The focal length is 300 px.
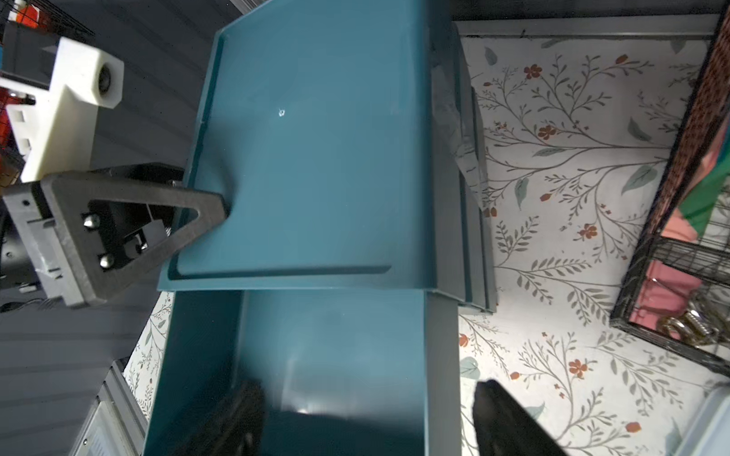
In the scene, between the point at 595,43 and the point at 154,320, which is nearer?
the point at 595,43

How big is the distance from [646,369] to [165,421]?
14.01 inches

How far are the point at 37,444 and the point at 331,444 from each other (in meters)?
0.74

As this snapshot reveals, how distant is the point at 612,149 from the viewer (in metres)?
0.28

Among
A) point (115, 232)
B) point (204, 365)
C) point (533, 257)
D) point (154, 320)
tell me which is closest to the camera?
point (115, 232)

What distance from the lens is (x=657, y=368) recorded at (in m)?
0.23

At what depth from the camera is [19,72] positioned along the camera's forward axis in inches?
6.72

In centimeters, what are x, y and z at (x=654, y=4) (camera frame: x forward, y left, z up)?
(28.8, -28.8, 20.6)

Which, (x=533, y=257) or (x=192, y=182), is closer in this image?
(x=192, y=182)

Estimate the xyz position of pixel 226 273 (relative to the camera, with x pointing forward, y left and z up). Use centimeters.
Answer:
(17.5, 7.8, -2.4)

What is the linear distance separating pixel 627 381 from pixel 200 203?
33.8cm

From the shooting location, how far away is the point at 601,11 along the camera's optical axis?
1.047 feet

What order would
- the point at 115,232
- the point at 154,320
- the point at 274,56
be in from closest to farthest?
the point at 115,232
the point at 274,56
the point at 154,320

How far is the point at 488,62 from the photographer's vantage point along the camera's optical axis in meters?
0.38

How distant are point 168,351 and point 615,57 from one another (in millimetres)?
469

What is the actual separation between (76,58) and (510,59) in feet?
1.32

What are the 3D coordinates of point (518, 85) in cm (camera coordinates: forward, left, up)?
(34.8, -18.0, 15.7)

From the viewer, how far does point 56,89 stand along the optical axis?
178 millimetres

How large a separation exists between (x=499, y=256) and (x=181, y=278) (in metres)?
0.28

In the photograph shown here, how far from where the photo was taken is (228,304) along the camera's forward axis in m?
0.25

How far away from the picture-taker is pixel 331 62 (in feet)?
0.57

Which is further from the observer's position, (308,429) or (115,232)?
(308,429)

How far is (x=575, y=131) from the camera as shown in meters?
0.30
